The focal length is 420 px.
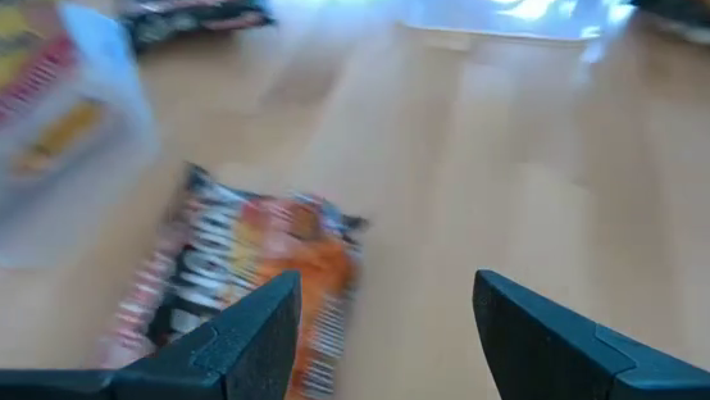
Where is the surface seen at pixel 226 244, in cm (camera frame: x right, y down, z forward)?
(-6.1, 2.1, 19.5)

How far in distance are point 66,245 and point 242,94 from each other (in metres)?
0.160

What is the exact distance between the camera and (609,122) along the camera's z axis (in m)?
0.311

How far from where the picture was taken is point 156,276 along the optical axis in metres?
0.188

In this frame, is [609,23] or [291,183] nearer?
[291,183]

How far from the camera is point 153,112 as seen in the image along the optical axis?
30.7 centimetres

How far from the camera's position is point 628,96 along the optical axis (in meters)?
0.329

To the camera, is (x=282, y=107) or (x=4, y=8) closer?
(x=4, y=8)

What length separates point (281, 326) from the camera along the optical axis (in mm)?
84

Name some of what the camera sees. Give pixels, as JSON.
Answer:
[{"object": "packet", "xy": [241, 286]}]

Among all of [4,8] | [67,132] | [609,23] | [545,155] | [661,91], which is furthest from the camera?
[609,23]

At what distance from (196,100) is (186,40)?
0.273ft

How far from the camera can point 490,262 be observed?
0.785 ft

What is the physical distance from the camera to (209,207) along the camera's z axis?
206mm

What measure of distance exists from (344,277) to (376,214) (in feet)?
0.228

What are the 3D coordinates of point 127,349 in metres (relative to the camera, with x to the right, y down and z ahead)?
(-0.097, 0.064, 0.173)

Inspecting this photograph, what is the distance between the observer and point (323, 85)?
0.329 m

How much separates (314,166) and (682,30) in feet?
1.100
